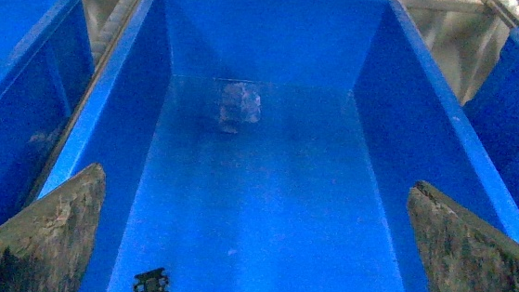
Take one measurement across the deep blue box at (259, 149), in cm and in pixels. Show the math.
Actual size: about 36.7 cm
Edges: (63, 149), (484, 150)
Size in pixels = sqrt((484 - 63)^2 + (150 - 149)^2) = 421 px
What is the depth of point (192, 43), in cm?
64.3
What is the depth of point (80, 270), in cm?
8.9
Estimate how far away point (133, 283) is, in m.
0.384
